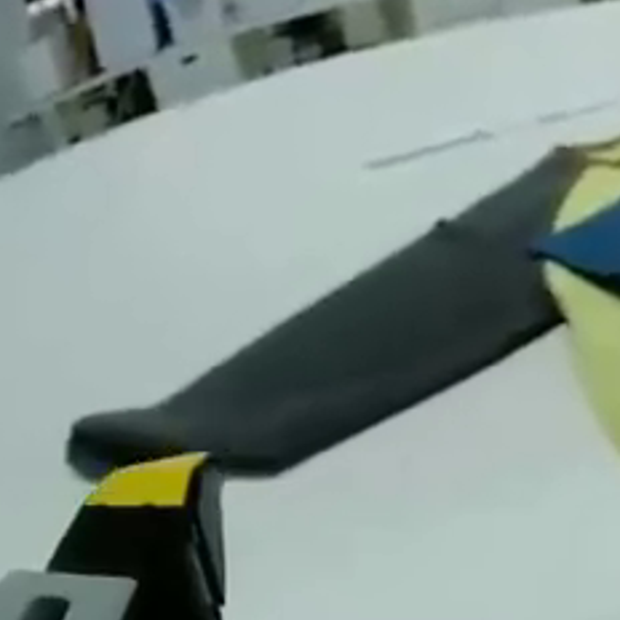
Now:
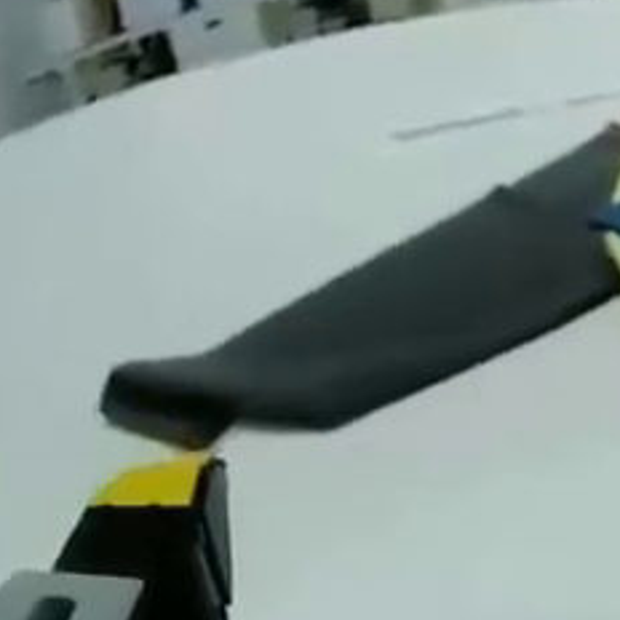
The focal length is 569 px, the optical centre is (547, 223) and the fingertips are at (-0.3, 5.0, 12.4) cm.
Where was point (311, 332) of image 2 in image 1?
[263, 375]
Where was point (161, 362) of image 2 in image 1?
[119, 414]
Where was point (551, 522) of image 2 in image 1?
[492, 559]
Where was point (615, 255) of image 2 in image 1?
[552, 285]
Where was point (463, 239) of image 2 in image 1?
[407, 275]
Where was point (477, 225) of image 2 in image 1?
[419, 261]
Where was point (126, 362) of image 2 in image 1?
[88, 415]
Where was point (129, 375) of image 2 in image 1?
[91, 428]
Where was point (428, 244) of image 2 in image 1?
[375, 281]
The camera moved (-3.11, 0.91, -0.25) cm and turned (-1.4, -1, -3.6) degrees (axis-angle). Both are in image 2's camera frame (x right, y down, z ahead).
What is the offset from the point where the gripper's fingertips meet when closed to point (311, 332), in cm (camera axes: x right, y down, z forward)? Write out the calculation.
In image 1: (263, 375)
Lens distortion: too large to triangulate
Depth: about 29.6 cm
Right of the camera: about -13.3 cm
Down from the camera: about 6.2 cm
From the fingertips = (right, down, depth) - fingertips = (-13.3, 6.2, 29.6) - (-0.3, 5.0, 12.4) = (-13.0, 1.2, 17.2) cm
Between the fingers? no
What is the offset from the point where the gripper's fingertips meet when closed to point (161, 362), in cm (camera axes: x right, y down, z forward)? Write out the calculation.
In image 1: (119, 414)
Lens distortion: too large to triangulate
Depth: about 26.3 cm
Right of the camera: about -22.1 cm
Down from the camera: about 8.0 cm
From the fingertips = (right, down, depth) - fingertips = (-22.1, 8.0, 26.3) - (-0.3, 5.0, 12.4) = (-21.8, 3.0, 13.9) cm
Between the fingers? no
